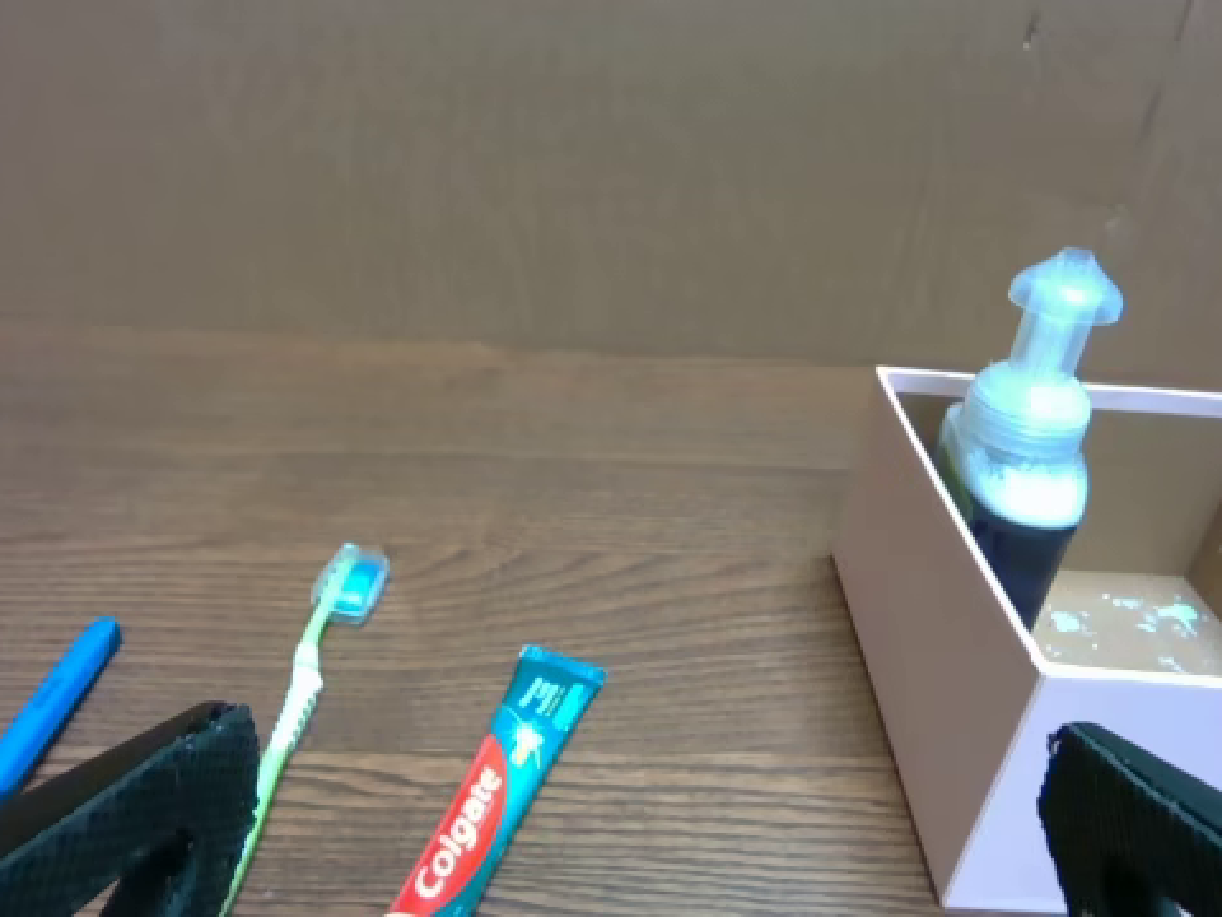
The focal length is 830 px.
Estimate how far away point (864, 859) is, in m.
0.27
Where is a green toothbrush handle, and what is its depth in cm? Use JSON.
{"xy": [306, 678], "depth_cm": 31.0}
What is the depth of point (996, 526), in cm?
29.2
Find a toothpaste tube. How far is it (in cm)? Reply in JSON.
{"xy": [556, 683], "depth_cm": 31.5}
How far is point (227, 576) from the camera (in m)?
0.37
